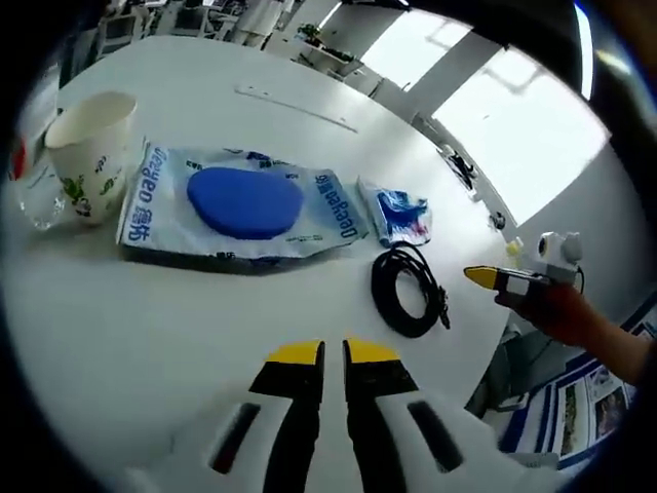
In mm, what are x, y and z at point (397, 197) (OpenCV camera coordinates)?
(100, -74, 325)

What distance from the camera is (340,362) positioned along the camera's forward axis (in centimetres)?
15.3

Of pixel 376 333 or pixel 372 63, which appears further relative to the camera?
pixel 372 63

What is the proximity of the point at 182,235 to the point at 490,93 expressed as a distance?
3.10 metres

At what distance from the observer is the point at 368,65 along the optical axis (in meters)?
3.10

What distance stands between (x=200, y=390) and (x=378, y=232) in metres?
0.25

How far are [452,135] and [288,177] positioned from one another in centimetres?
277.3

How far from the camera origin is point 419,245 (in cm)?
32.4

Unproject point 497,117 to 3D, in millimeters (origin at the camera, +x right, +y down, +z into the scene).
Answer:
(1903, -1482, 1647)

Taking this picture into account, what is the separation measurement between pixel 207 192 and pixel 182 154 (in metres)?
0.06

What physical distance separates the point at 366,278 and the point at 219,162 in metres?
0.19

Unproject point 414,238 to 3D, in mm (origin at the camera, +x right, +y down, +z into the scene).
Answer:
(123, -9, 319)

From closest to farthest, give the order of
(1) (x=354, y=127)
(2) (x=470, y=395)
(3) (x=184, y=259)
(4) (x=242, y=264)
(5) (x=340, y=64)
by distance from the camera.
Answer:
(3) (x=184, y=259) → (4) (x=242, y=264) → (2) (x=470, y=395) → (1) (x=354, y=127) → (5) (x=340, y=64)

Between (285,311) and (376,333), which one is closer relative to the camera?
(285,311)

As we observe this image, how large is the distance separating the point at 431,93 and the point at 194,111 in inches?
126.54

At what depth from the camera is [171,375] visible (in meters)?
0.08

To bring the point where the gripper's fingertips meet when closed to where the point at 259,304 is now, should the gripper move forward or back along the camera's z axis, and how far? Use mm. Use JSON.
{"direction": "forward", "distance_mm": 20}

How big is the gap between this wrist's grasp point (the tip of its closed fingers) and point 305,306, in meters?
0.04

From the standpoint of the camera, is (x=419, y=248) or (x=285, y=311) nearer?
(x=285, y=311)

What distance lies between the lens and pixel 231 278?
142 mm

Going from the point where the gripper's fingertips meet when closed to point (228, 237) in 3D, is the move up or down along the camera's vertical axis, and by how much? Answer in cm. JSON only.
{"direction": "up", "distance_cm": 5.6}

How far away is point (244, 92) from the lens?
0.29 m

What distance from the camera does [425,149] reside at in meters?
0.91

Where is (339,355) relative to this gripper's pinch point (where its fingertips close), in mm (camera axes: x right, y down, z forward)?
(6, 38, 31)

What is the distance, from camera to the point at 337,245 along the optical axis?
0.20 meters

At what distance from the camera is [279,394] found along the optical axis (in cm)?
6.2

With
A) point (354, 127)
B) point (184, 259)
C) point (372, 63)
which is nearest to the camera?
point (184, 259)
